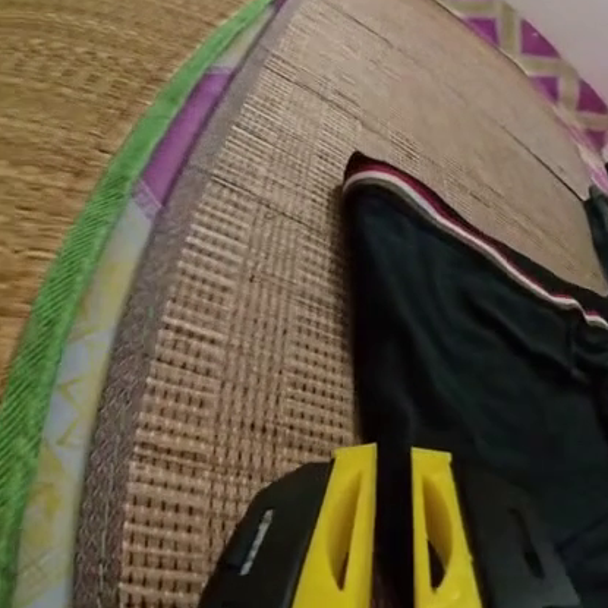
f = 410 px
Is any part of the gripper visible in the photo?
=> Yes, its fingers are visible at the bottom of the photo.
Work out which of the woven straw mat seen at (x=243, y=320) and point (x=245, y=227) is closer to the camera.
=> woven straw mat seen at (x=243, y=320)
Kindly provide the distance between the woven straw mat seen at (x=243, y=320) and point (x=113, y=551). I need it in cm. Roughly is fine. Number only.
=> 10
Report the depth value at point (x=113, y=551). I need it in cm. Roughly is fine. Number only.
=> 11
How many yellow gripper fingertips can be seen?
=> Two yellow fingertips
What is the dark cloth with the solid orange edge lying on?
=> The dark cloth's edge isn't solid orange but striped in dark red and white, and it is lying on a woven surface.
